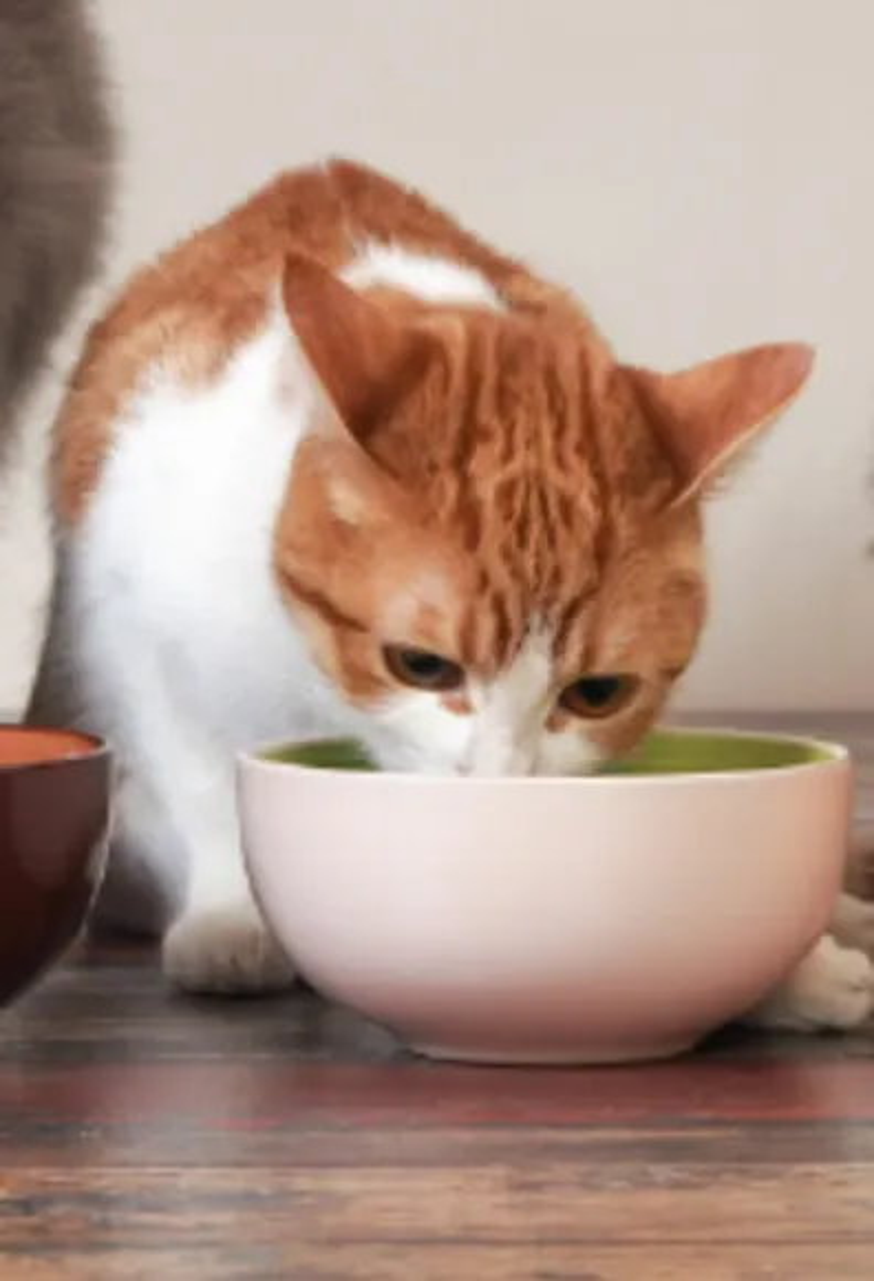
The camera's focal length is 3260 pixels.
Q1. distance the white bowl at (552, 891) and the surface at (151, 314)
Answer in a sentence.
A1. The distance is about 0.310 m.

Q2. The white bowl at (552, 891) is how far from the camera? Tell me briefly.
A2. Somewhere near 0.763 m.

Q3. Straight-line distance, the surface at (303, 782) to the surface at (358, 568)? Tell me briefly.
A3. Close to 0.083 m.

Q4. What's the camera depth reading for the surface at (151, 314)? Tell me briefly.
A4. Close to 1.004 m.

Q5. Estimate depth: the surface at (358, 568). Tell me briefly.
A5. Looks like 0.844 m.

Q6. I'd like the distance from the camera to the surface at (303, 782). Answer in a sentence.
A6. I'd say 0.781 m.

